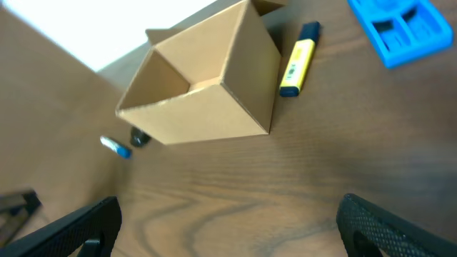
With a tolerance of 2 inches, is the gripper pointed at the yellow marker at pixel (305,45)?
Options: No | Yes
No
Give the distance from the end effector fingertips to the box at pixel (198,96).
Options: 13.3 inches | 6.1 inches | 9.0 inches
6.1 inches
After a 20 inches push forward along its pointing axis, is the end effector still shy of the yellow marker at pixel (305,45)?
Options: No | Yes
No
